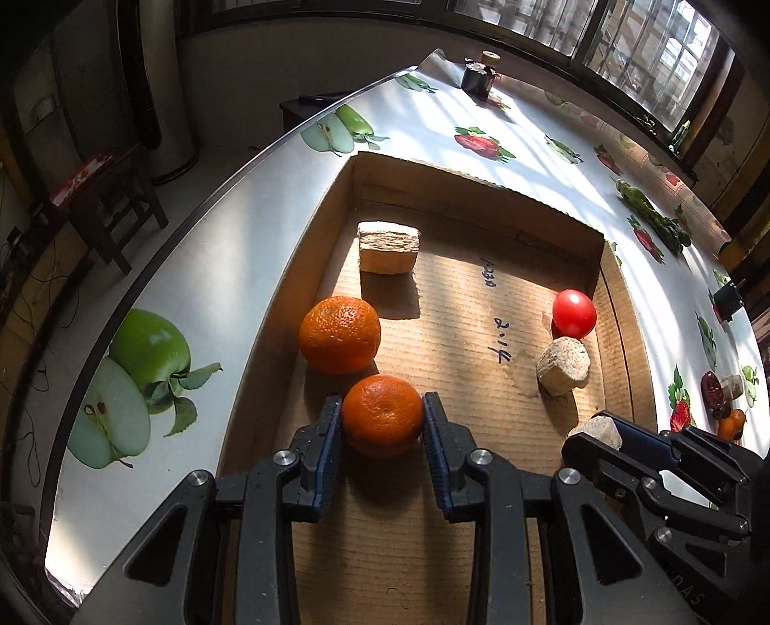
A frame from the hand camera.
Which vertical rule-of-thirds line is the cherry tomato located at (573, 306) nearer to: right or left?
Right
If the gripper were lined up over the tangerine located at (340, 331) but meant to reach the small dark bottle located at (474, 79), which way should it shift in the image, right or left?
Right
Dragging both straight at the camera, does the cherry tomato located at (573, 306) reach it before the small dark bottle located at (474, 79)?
Yes
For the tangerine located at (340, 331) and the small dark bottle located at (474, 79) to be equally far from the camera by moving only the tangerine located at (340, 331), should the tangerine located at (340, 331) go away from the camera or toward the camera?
Away from the camera
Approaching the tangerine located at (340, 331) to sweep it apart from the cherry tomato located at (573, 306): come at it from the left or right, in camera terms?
Right
